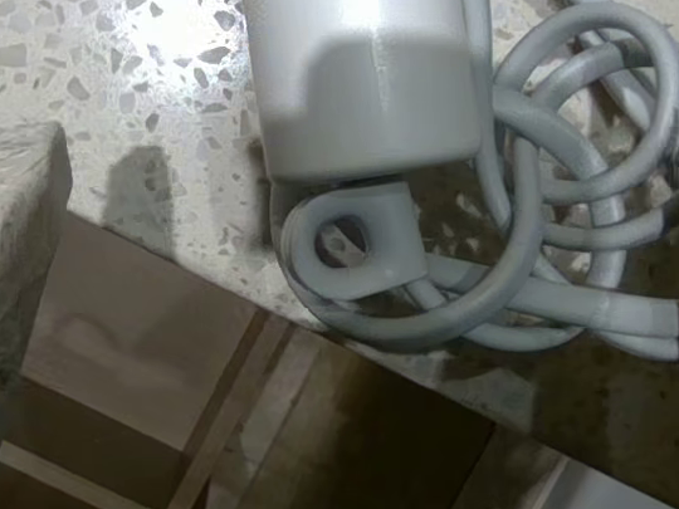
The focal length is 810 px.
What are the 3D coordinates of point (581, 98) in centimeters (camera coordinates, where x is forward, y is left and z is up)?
(17.2, -5.1, 3.3)

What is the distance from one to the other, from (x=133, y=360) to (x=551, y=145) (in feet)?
2.213

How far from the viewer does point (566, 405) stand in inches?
7.16

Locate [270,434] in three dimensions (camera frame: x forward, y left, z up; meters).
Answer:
(0.783, 0.068, -0.171)

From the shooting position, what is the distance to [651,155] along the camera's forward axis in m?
0.138

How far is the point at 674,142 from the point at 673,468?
83 mm

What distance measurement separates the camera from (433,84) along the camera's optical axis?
11.8 cm

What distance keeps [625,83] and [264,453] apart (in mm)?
673

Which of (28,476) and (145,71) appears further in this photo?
(28,476)

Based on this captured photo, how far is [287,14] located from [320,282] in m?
0.042

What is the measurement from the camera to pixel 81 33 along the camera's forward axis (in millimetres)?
163

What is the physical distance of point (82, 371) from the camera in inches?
29.91

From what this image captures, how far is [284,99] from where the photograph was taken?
12.3cm

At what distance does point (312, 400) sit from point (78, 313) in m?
0.235

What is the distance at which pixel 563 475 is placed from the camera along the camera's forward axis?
445 millimetres

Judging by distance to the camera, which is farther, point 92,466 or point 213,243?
point 92,466

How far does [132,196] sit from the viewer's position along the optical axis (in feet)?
0.555

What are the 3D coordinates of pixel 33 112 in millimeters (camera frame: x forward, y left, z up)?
(165, 64, 30)

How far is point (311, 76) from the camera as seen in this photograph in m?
0.119

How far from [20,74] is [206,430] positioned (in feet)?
2.125
